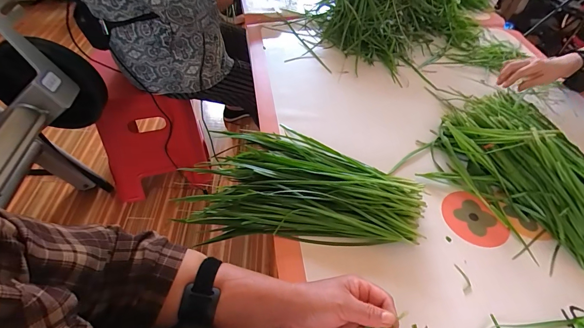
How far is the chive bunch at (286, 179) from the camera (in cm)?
46.7
